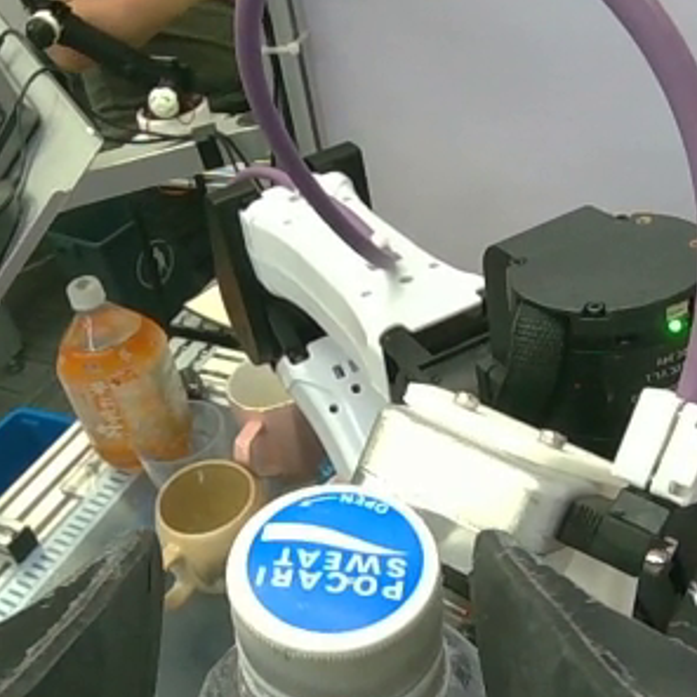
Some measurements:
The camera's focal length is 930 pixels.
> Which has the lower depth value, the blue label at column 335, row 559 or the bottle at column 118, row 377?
The blue label
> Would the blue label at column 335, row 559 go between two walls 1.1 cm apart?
No
